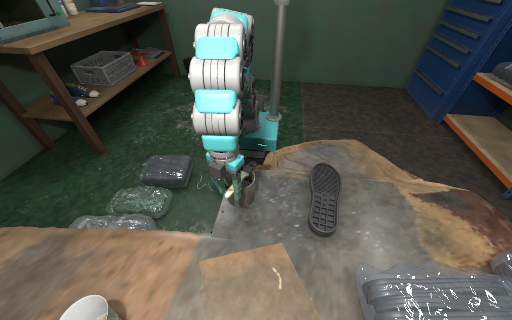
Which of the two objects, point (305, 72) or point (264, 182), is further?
point (305, 72)

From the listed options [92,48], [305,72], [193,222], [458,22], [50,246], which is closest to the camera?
[50,246]

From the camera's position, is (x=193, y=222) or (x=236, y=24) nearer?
(x=236, y=24)

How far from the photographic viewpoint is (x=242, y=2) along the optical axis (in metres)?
2.165

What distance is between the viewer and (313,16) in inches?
85.15

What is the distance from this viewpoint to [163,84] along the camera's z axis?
2.580 metres

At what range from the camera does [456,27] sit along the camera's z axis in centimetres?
177.4

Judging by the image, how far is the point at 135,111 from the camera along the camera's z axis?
2114 mm

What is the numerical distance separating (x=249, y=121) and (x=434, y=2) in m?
2.357

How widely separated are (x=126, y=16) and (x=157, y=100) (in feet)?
2.559

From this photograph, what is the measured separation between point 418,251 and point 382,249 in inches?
3.63

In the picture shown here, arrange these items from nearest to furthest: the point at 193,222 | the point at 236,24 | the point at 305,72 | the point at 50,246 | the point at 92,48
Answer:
the point at 236,24 < the point at 50,246 < the point at 193,222 < the point at 92,48 < the point at 305,72

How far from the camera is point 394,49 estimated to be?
2.264m

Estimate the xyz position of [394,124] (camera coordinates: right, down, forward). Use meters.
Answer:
(1.307, -0.335, 1.957)

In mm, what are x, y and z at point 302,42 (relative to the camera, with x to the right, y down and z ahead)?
(525, -1326, 2340)

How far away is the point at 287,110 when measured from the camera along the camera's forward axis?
2.136 meters

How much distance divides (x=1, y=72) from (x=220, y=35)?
6.482 feet

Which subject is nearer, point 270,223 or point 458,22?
point 270,223

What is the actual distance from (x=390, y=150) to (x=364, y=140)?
0.208 metres

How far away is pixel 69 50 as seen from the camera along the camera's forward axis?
5.951 feet

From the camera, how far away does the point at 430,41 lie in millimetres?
2131

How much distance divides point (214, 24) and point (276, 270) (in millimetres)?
546

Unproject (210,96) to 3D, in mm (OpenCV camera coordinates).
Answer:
(-78, -109, 356)
